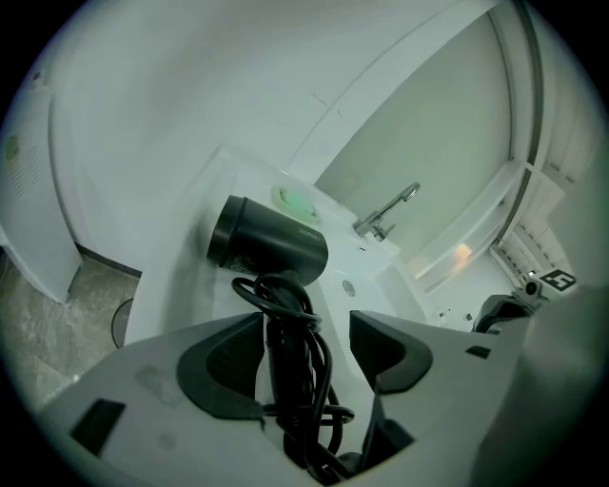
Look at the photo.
Distance of the dryer @ [268, 248] from the lens? No need to be exact. Say it as you would aloud.
thirteen centimetres

Depth of the surface at [303, 136] from the viewer? No need to be exact. Say it as you would aloud.
thirty centimetres

How far off is the surface at [204, 141] from whoever took this picture? No need to be exact. Say it as you would aloud.
twenty-four centimetres

Depth estimate for the surface at [222, 143], please. No need to be exact. Say it as you would aloud.
twenty-six centimetres

